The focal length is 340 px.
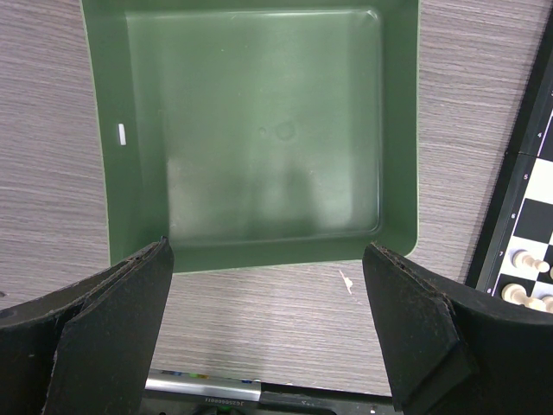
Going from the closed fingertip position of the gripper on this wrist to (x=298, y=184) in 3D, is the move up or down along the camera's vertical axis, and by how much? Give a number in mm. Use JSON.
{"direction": "up", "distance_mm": 38}

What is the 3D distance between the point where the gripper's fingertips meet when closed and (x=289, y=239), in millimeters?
125

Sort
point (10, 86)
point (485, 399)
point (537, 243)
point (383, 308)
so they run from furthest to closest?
point (537, 243) → point (10, 86) → point (383, 308) → point (485, 399)

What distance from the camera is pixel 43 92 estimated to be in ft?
0.822

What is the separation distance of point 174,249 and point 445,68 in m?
0.256

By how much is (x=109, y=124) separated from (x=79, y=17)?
0.347 ft

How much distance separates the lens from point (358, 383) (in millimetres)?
298

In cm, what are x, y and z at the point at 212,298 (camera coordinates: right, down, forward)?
(-5.4, 7.4, 28.1)

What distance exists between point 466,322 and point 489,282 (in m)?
0.242

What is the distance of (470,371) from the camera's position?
7.1 centimetres

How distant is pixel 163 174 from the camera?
0.860 ft

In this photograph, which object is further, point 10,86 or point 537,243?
point 537,243

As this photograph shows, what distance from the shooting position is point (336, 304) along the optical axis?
0.286 m

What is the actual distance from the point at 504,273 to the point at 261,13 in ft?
0.913

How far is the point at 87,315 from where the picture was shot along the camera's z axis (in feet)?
0.255

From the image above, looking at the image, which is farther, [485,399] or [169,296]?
[169,296]

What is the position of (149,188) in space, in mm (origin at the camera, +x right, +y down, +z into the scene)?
(-99, -16, 260)

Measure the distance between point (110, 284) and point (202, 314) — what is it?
0.201 metres

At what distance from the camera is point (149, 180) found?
0.854ft

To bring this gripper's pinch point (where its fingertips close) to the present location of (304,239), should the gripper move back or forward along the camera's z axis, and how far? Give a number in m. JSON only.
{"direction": "forward", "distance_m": 0.124}

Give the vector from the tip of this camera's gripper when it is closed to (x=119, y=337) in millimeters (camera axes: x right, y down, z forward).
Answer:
(-41, 18, -54)

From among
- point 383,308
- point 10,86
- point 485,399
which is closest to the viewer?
point 485,399

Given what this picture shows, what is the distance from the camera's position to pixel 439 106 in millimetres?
267

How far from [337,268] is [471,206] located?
0.402ft

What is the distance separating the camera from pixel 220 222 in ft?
0.885

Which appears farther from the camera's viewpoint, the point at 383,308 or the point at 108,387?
the point at 383,308

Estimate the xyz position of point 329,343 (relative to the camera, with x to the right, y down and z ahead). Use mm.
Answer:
(45, 116, 291)
